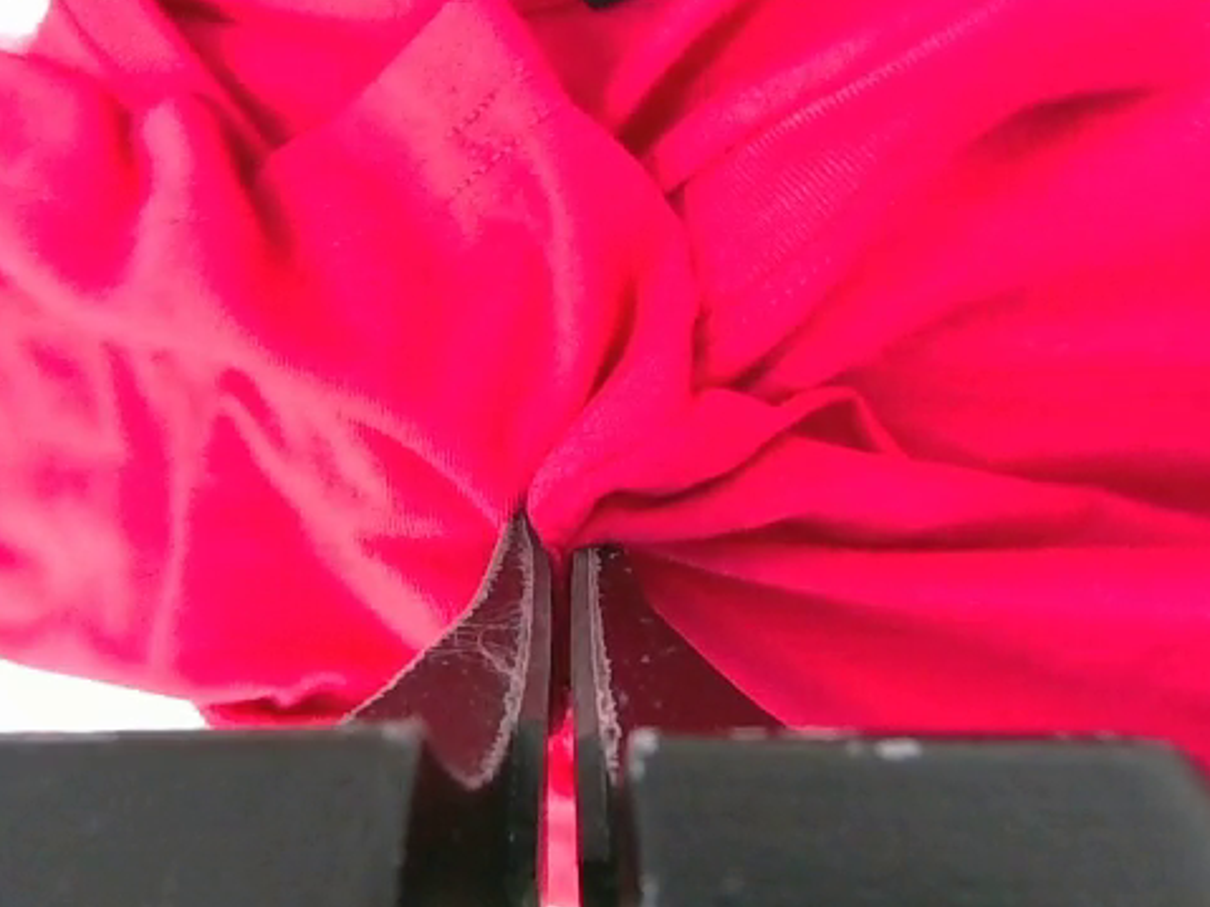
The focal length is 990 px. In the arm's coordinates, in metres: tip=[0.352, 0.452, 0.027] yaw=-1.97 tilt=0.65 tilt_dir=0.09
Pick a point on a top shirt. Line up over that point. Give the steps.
Top shirt: pixel (905, 274)
Where the gripper would land: (566, 546)
Gap right in the picture ≈ 0.045 m
Gap up in the picture ≈ 0.043 m
Picture right, in the arm's axes = (cos(yaw), sin(yaw)) = (cos(-1.97), sin(-1.97)) = (-0.389, -0.921)
Picture up, in the arm's axes = (-sin(yaw), cos(yaw)) = (0.921, -0.389)
Move = gap right · picture right + gap up · picture up = 0.045 · (-0.389, -0.921) + 0.043 · (0.921, -0.389) = (0.022, -0.058) m
Target = tip + move = (0.352, 0.452) + (0.022, -0.058) = (0.374, 0.394) m
Length of the move = √(0.022² + (-0.058)²) = 0.062 m
Lined up before moving (within 0.02 m)? 0.062 ≥ 0.02, so no
